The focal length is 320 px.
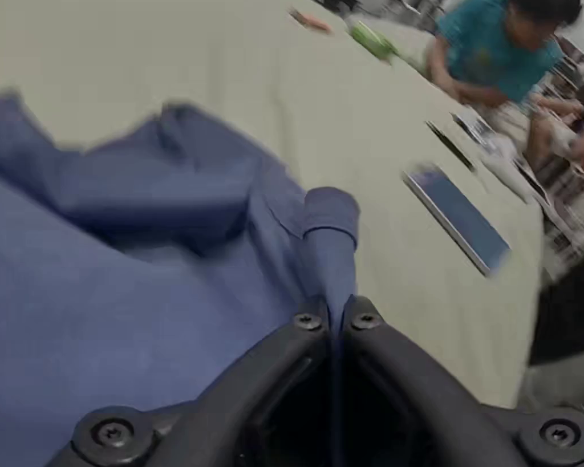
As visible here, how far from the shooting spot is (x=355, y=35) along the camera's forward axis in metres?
0.705

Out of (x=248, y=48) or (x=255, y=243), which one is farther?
(x=248, y=48)

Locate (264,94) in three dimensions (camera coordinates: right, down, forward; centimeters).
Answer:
(-3.4, -15.8, 34.9)

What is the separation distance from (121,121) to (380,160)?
277 mm

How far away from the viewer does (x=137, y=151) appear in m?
0.170

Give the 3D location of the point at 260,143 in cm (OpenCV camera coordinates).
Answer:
(-3.0, -8.2, 29.2)

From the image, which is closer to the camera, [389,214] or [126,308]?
[126,308]

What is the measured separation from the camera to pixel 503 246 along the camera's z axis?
1.113 feet

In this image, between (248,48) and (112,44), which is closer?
(112,44)

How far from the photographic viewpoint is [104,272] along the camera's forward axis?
0.137m

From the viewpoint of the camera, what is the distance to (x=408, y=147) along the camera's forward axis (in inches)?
16.10

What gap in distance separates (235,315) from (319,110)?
300 millimetres

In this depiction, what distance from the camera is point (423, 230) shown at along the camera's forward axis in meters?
0.311

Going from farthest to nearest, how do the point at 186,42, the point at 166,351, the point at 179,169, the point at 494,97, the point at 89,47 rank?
the point at 494,97, the point at 186,42, the point at 89,47, the point at 179,169, the point at 166,351

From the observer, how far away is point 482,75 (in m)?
0.882

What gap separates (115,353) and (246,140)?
0.172 metres

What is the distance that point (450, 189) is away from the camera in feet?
1.204

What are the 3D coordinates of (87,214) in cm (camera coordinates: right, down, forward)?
(-10.1, -0.4, 14.2)

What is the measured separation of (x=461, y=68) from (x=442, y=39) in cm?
12.6

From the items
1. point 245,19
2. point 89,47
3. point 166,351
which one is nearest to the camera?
point 166,351

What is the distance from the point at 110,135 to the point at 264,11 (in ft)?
1.691

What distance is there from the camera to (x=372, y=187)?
0.320m

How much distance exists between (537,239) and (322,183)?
368 millimetres
